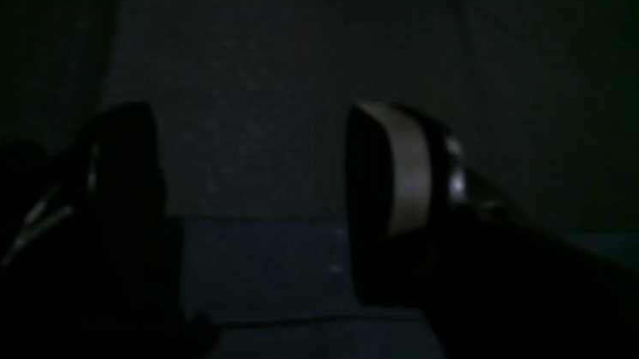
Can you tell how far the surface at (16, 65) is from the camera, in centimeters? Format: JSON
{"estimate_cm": 19.4}
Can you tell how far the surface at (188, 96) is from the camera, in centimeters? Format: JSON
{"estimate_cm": 23.2}
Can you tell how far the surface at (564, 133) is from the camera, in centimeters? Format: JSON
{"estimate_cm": 35.4}
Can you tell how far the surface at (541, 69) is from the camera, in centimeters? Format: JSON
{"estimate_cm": 36.6}
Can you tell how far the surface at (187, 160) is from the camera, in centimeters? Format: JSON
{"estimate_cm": 22.1}
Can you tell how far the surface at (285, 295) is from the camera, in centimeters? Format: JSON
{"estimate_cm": 22.0}
